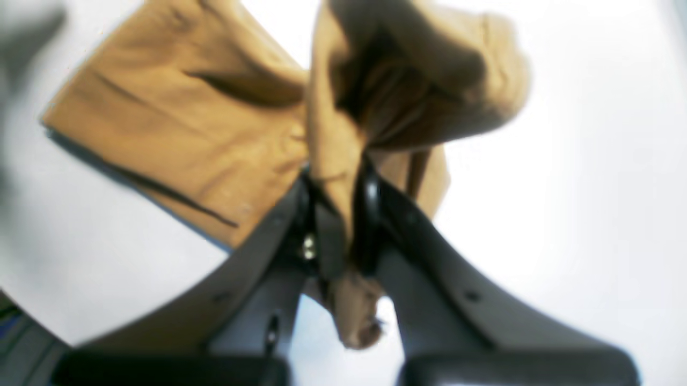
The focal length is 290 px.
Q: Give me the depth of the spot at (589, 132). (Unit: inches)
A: 11.5 inches
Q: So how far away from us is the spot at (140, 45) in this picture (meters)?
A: 0.176 meters
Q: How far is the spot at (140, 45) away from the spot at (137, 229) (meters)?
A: 0.116 meters
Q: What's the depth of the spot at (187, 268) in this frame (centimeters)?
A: 20.7 centimeters
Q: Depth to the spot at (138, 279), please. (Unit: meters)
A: 0.199 meters
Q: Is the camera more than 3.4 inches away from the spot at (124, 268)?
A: yes
